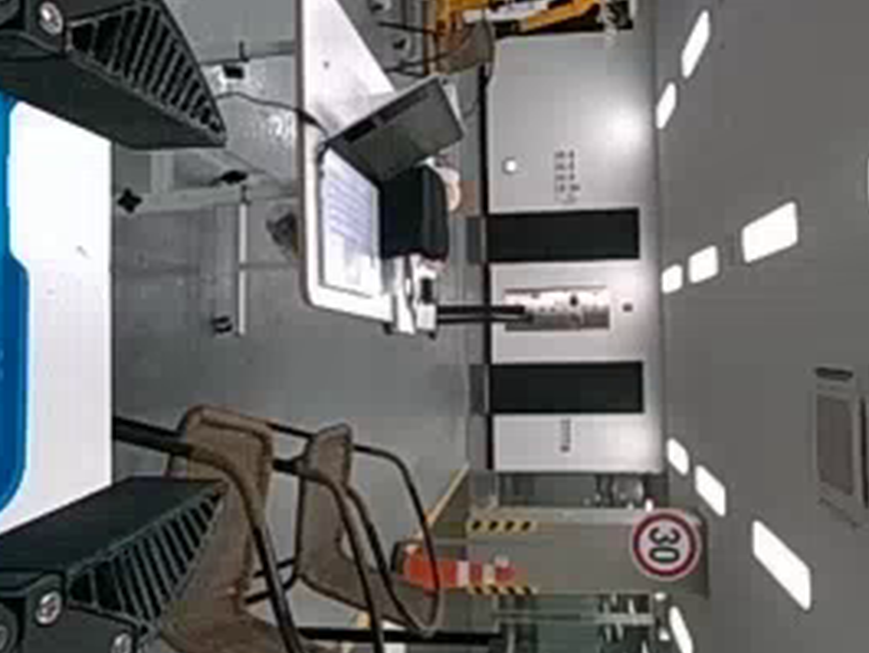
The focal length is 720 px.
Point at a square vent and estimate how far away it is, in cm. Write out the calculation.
Position in the image: (841, 428)
Endpoints: (844, 369), (844, 520)
Apparent size = 520 − 369 = 151 px
Physical size ≈ 83.8 cm
Depth = focal length × physical size / apparent size = 720 × 83.8 / 151 = 399.6 cm
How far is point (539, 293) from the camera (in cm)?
907.0
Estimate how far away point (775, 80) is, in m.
5.06
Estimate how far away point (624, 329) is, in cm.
903.3
